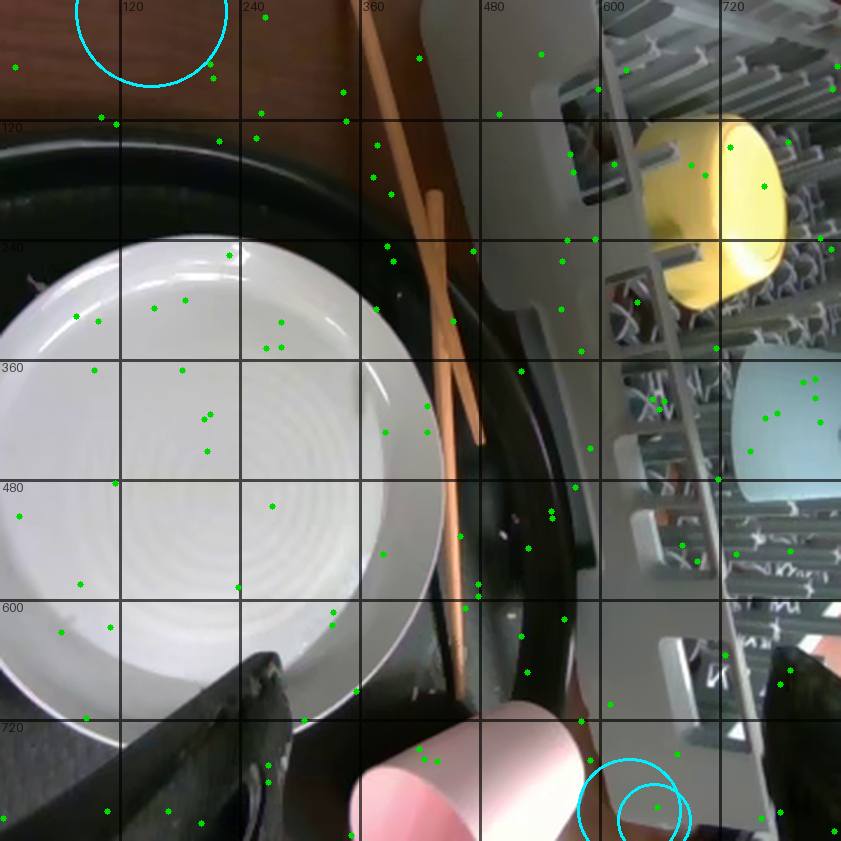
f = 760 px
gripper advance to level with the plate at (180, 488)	17 centimetres
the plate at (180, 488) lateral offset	left: 13 centimetres
